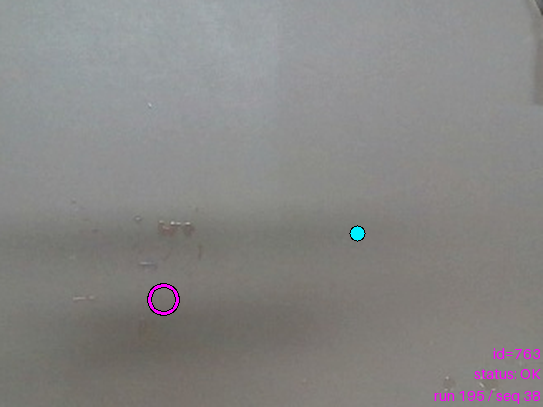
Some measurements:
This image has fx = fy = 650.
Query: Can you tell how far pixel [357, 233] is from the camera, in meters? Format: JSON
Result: {"result_m": 0.593}
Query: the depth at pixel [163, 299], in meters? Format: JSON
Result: {"result_m": 0.578}
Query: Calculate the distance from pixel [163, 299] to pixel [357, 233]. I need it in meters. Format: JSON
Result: {"result_m": 0.187}
